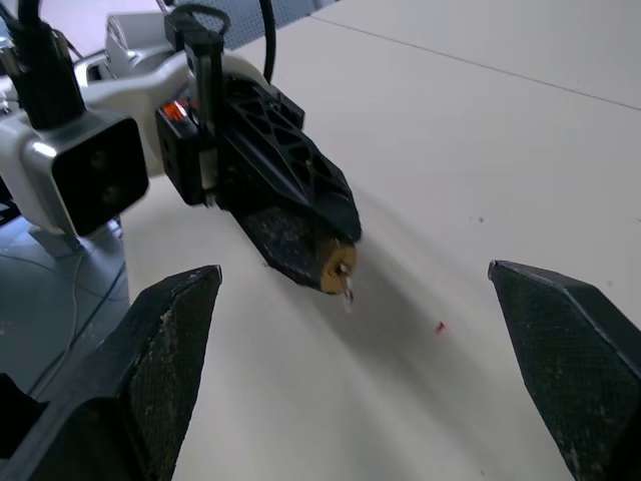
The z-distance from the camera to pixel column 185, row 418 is 7.7 centimetres.
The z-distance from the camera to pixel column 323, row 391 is 19.5 centimetres.
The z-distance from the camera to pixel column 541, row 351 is 7.9 centimetres.
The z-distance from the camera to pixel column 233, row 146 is 14.1 centimetres.
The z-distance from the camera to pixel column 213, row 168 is 16.1 centimetres.
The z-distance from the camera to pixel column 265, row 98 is 15.6 centimetres.
